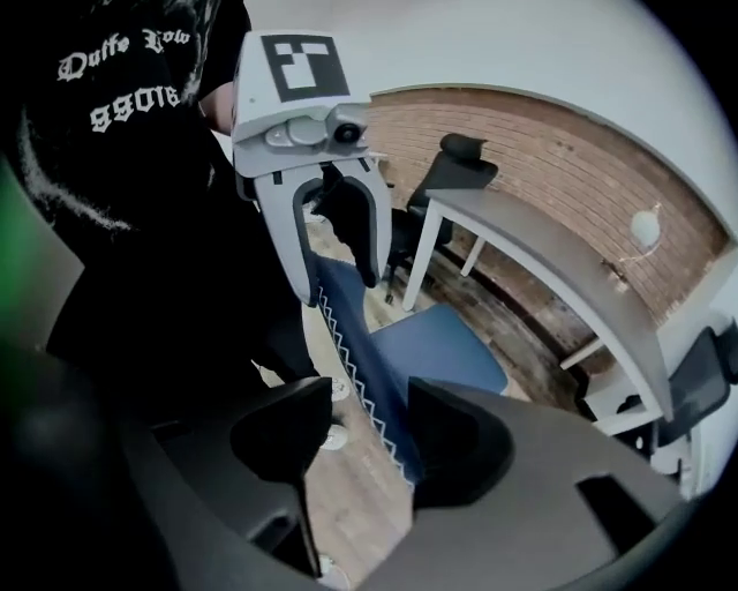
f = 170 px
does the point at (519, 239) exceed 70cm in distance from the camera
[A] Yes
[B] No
B

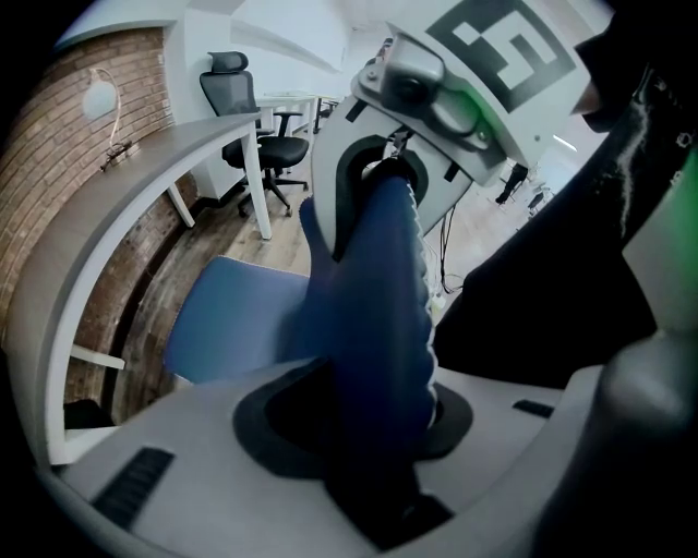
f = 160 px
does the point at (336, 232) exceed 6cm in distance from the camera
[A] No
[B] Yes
B

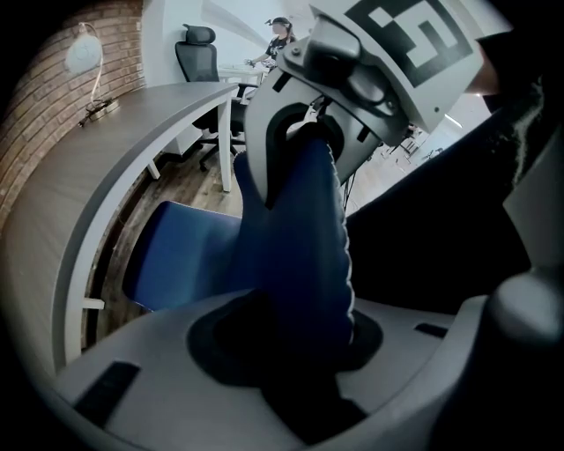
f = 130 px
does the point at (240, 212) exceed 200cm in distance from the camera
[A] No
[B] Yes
A

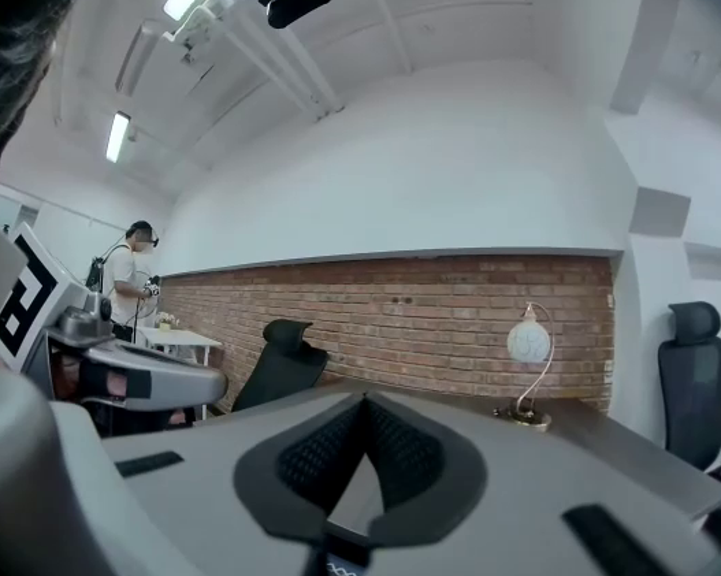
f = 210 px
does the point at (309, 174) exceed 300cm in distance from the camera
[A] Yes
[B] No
B

